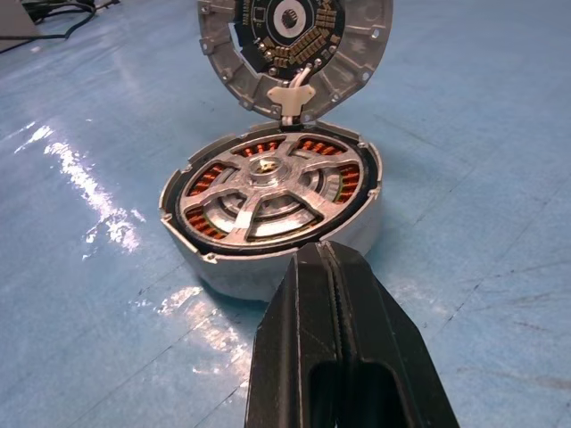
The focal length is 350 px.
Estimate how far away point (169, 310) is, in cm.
15.5
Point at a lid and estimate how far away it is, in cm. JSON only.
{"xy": [324, 42], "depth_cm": 16.8}
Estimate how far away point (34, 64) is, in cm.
53.6
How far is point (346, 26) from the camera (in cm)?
16.0
